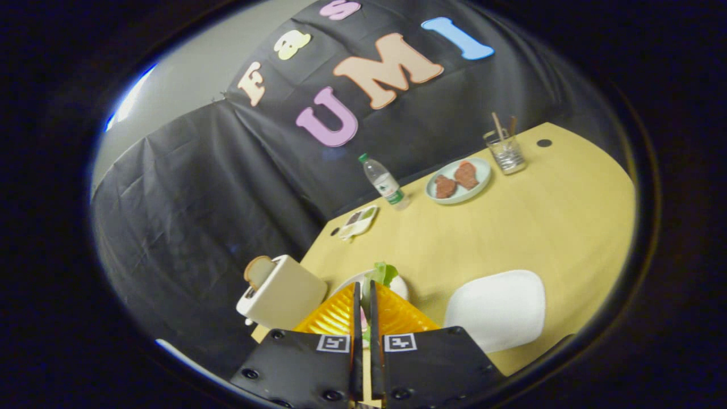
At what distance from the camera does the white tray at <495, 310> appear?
It's roughly 17.6 centimeters from the lens.

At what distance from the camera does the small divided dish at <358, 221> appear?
It's roughly 72.3 centimeters from the lens.

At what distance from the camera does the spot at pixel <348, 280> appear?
It's roughly 39.6 centimeters from the lens.

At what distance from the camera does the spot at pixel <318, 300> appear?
It's roughly 43.6 centimeters from the lens.

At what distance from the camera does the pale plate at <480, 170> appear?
It's roughly 47.2 centimeters from the lens.

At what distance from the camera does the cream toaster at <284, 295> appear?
It's roughly 36.6 centimeters from the lens.

